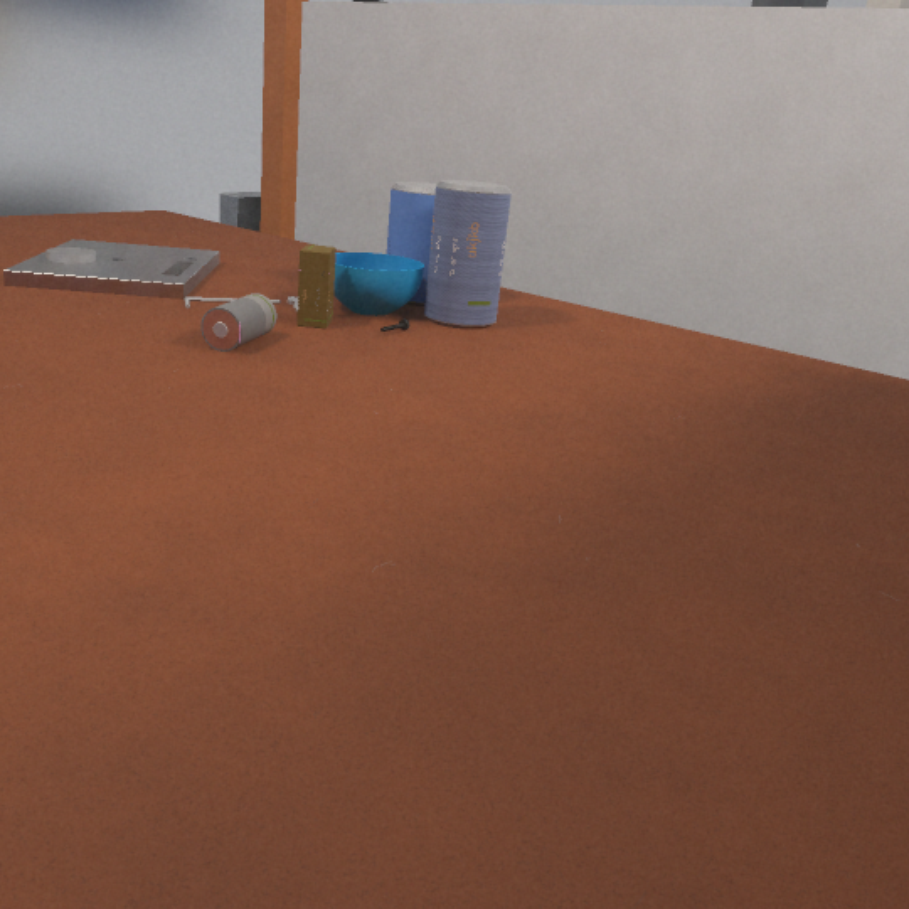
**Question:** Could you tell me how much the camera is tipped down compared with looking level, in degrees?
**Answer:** About 21 degrees.

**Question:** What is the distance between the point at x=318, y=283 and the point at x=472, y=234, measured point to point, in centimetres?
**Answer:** About 13.8 cm.

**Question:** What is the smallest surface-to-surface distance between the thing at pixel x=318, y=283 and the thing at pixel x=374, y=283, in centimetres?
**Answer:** About 1.2 cm.

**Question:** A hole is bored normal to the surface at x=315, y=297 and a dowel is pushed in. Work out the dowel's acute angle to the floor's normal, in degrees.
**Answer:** About 90 degrees.

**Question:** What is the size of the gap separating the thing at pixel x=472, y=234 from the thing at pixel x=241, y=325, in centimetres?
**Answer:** About 15.6 cm.

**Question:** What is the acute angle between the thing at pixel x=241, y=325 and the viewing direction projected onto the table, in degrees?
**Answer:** About 12 degrees.

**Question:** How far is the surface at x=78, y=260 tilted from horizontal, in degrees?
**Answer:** About 9 degrees.

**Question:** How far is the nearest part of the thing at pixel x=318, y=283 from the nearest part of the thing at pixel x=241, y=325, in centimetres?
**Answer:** About 4.3 cm.

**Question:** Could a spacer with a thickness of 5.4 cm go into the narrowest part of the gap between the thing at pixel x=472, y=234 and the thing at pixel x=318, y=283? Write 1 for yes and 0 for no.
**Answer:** 1

